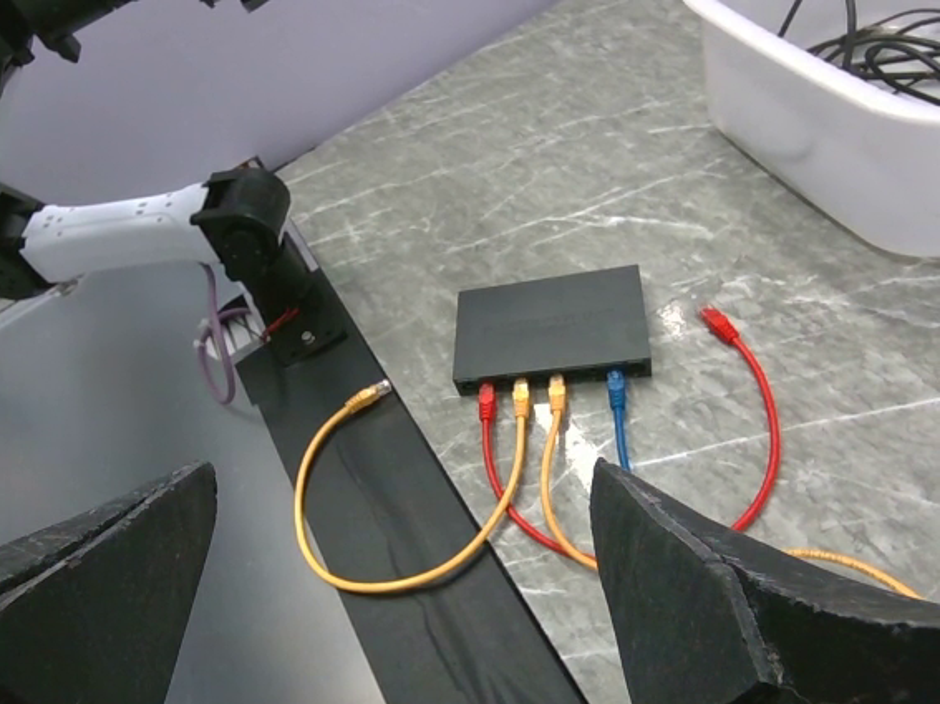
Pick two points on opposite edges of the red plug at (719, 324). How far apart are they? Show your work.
Real span: about 3.6 cm
Opposite edges: (703, 308), (735, 340)
Span in pixels = sqrt((735 - 703)^2 + (340 - 308)^2) = 45 px
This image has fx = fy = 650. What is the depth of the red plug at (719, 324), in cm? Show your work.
Depth = focal length * real span / span in pixels = 650 * 3.6 / 45 = 52.0 cm
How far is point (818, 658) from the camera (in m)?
0.061
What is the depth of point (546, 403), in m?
0.531
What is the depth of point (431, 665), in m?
0.445
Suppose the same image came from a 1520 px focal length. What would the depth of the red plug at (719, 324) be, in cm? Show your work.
Depth = focal length * real span / span in pixels = 1520 * 3.6 / 45 = 121.6 cm
